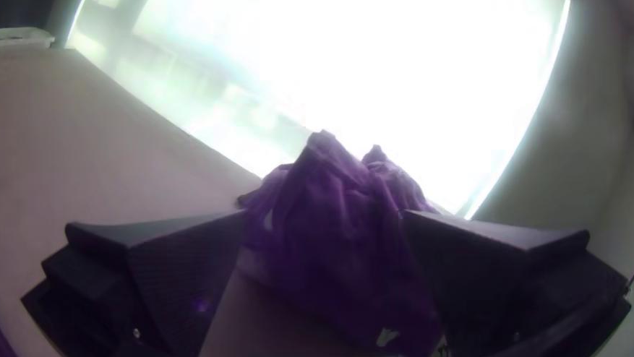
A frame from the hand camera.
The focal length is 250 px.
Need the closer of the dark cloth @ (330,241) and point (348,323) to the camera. The dark cloth @ (330,241) is closer to the camera.
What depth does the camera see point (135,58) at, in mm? I'd estimate 600 millimeters.
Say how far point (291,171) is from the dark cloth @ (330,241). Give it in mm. Around 74 millimeters, point to point.
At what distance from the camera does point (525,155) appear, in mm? Estimated at 592 millimeters.
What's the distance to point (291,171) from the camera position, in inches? The depth is 9.2 inches.
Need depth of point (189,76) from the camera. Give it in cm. It's about 61.6 centimeters away.
